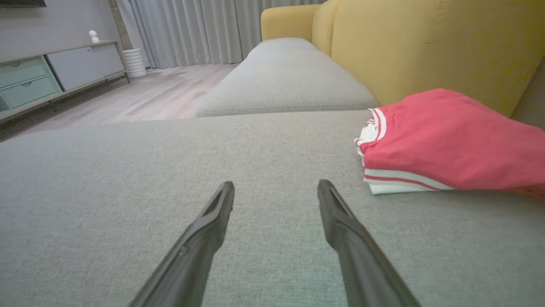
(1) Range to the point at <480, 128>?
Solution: 21.2 cm.
